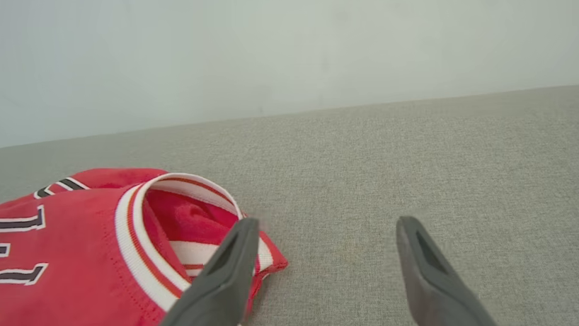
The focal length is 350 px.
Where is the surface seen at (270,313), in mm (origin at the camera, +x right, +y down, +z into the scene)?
(-11, 85, 194)

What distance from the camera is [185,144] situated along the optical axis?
0.383 metres

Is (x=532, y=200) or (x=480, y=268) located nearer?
(x=480, y=268)

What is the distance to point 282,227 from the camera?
0.799 feet

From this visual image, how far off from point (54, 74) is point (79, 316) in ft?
1.859

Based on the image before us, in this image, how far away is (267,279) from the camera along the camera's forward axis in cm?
21.2

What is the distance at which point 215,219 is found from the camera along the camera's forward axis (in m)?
0.213

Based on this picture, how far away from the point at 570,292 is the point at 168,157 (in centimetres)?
34.2

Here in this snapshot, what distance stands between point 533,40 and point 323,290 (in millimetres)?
466

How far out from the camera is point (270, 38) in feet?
1.685

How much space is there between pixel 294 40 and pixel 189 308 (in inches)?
18.87

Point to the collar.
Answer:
(169, 234)

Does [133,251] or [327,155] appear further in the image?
[327,155]

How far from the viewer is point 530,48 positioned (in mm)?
449

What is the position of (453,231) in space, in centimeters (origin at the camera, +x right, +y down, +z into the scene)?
(10.4, 4.3, 20.7)

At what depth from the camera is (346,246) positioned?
21.8 cm

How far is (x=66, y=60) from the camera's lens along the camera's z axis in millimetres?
595

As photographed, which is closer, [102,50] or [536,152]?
[536,152]
